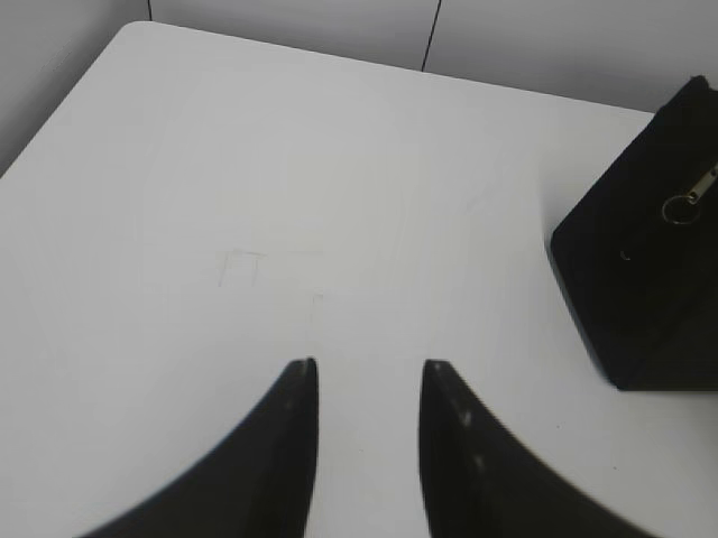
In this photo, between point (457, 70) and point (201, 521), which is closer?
point (201, 521)

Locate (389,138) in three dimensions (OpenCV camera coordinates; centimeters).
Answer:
(2.6, -11.2, 53.7)

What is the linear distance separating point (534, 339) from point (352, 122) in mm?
277

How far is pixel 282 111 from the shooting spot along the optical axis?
0.54 m

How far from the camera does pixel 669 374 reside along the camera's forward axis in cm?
37.7

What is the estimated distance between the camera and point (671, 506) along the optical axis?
332 millimetres

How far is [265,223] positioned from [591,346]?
0.863ft

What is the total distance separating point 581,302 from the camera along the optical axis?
1.375 ft

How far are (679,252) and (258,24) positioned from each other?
0.54m

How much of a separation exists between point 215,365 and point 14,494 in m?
0.12

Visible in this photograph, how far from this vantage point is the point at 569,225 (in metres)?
0.44

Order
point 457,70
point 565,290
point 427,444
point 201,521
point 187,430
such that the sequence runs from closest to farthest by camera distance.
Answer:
point 201,521
point 427,444
point 187,430
point 565,290
point 457,70

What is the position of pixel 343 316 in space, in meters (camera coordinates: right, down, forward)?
(-0.013, 0.045, 0.389)

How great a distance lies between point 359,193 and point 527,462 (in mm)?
406

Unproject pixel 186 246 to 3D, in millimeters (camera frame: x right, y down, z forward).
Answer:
(-130, -5, 409)

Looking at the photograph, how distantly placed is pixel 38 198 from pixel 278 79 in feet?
0.87

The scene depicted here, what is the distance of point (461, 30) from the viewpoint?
681 mm

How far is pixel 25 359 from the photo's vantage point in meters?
0.33

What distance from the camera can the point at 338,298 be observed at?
39.8cm

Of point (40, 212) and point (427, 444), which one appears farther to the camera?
point (40, 212)

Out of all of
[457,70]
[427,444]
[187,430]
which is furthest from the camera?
[457,70]

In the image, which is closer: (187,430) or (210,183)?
(187,430)

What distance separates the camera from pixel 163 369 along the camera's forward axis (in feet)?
1.12
